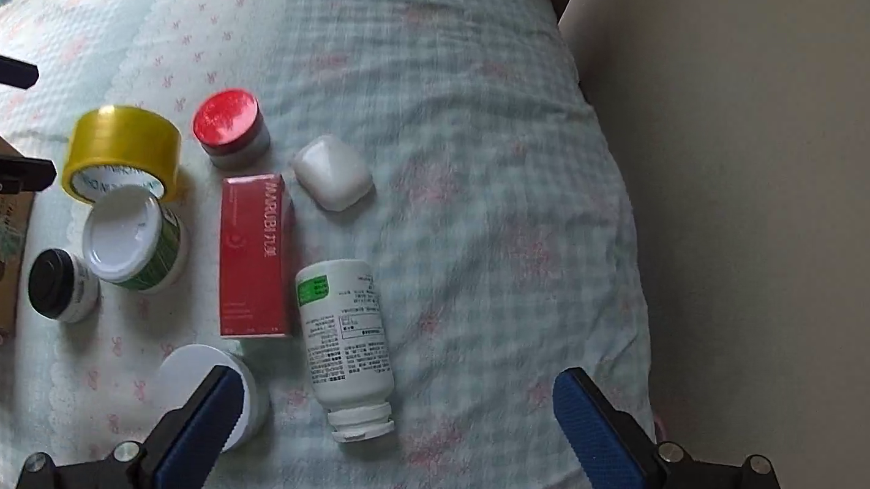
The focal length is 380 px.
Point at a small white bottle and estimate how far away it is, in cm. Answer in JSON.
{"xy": [345, 343], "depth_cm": 20.6}
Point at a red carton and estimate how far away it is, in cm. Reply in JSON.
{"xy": [257, 207], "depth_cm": 22.6}
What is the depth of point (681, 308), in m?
0.38
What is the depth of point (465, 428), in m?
0.24
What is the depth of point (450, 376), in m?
0.25
